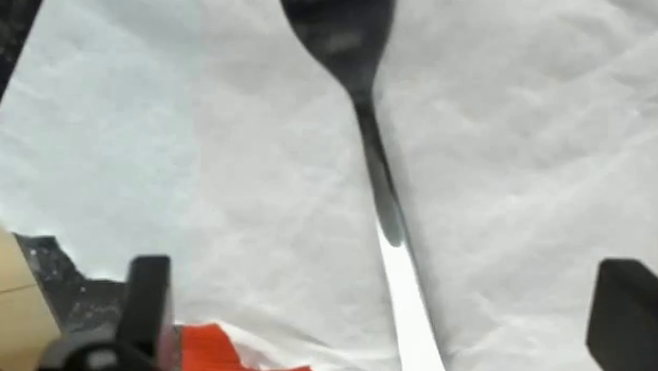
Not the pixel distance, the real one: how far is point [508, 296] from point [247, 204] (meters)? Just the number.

0.076

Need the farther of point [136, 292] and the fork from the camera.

fork

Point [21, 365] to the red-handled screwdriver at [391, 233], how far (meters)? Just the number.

no red-handled screwdriver in this image

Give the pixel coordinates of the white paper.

[531, 185]

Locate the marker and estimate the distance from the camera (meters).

marker not visible

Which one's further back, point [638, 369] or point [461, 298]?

point [461, 298]

